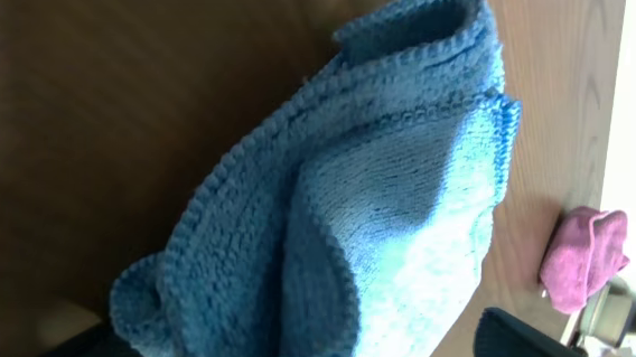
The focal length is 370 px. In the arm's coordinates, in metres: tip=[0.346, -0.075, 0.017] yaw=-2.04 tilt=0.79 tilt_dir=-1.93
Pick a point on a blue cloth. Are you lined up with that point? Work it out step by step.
Blue cloth: at (299, 297)
Going straight down, the gripper lands at: (239, 275)
Gap right in the picture ≈ -0.010 m, ignoring height (the point only appears right of the landing spot because of the viewpoint)
Gap up in the picture ≈ 0.017 m, ignoring height (the point only appears below the landing spot because of the viewpoint)
Picture right, in the arm's axes = (cos(yaw), sin(yaw)) = (cos(-2.04), sin(-2.04)) = (-0.452, -0.892)
Picture up, in the arm's axes = (-sin(yaw), cos(yaw)) = (0.892, -0.452)
Move = gap right × picture right + gap up × picture up = -0.010 × (-0.452, -0.892) + 0.017 × (0.892, -0.452) = (0.020, 0.001) m
Goal = tip + move = (0.346, -0.075) + (0.020, 0.001) = (0.366, -0.074) m
Distance to move = √(0.020² + 0.001²) = 0.02002 m
Lined up (within 0.02 m)? 0.02002 ≥ 0.02, so no
